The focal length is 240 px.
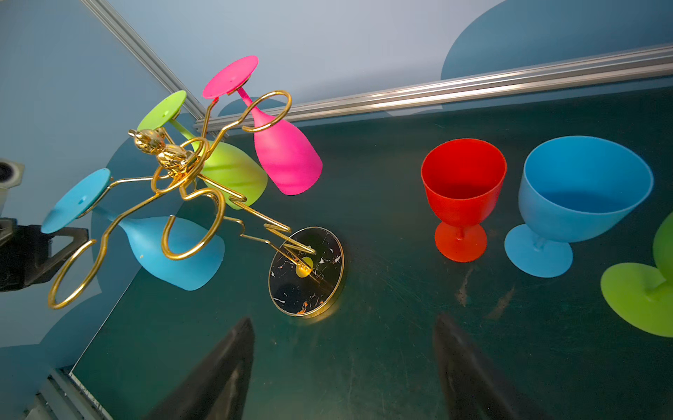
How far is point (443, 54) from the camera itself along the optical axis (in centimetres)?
46.8

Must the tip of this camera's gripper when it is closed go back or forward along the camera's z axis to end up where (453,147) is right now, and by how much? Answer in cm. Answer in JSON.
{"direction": "forward", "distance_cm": 19.9}

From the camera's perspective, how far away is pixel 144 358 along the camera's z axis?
0.49 metres

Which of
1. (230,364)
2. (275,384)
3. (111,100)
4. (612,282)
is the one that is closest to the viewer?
(230,364)

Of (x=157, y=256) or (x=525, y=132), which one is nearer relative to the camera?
(x=157, y=256)

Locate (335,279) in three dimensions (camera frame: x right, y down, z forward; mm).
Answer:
(-4, 141, 407)

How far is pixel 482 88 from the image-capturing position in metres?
0.45

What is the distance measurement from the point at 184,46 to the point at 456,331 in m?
0.83

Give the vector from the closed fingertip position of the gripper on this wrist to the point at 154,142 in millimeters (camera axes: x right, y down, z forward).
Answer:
(-165, -92, 118)

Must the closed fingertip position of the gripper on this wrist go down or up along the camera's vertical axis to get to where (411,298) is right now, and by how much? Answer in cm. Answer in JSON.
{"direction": "down", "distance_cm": 10.4}

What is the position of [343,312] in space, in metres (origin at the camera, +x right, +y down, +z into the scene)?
(0.008, 0.187, 0.390)

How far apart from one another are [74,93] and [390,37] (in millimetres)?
765

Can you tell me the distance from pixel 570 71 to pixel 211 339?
771mm

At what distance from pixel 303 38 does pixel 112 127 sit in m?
0.58

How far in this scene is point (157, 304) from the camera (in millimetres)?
562

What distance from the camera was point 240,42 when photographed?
1.893ft

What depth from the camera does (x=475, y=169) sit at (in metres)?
0.30

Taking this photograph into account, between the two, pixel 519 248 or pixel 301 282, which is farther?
pixel 301 282

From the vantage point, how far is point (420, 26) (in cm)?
44.2

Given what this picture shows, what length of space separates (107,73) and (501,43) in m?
0.94

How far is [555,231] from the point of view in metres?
0.24

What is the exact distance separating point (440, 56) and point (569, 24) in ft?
0.63

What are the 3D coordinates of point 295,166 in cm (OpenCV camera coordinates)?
(-6.2, -3.3, 34.0)

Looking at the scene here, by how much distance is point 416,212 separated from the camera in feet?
1.44

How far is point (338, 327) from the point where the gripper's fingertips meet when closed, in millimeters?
325

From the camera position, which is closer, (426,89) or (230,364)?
(230,364)

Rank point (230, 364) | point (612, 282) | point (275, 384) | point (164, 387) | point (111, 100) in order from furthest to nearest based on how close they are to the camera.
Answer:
1. point (111, 100)
2. point (164, 387)
3. point (275, 384)
4. point (612, 282)
5. point (230, 364)
